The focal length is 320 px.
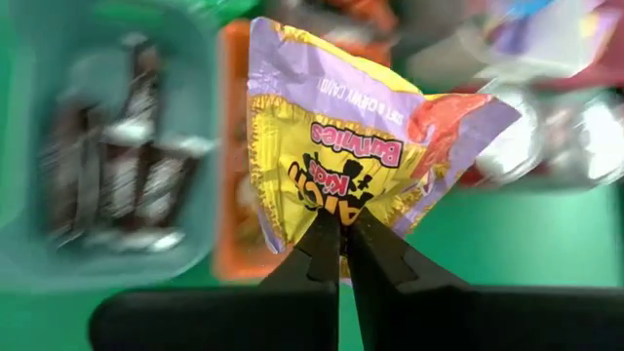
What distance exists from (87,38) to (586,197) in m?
0.514

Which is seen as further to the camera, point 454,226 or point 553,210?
point 553,210

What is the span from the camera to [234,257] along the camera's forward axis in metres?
0.181

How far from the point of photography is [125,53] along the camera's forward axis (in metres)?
0.213

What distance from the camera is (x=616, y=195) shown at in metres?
0.391

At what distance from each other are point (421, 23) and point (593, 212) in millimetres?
320

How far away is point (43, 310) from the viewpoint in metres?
0.195

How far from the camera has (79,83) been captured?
20.7 cm

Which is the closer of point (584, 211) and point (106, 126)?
point (106, 126)

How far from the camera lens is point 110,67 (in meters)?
0.213

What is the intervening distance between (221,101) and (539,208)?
13.95 inches

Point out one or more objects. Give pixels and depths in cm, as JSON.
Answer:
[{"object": "yellow candy", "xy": [352, 167], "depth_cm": 9.7}]

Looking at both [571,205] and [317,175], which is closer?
[317,175]

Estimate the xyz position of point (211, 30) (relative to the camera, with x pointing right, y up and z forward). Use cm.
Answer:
(-5.8, 8.4, 18.3)

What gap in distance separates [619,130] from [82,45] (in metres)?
0.349

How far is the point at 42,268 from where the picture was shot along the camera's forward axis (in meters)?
0.157

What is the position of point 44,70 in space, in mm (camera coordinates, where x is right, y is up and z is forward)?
(-155, 61, 182)

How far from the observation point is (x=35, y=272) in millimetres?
151
